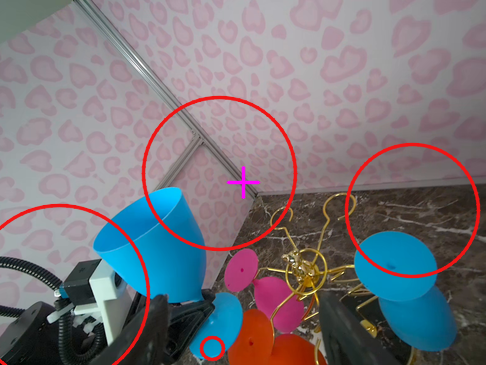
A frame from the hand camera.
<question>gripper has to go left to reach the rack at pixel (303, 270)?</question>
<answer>no</answer>
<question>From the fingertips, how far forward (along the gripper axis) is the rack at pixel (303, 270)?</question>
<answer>15.3 centimetres or so.</answer>
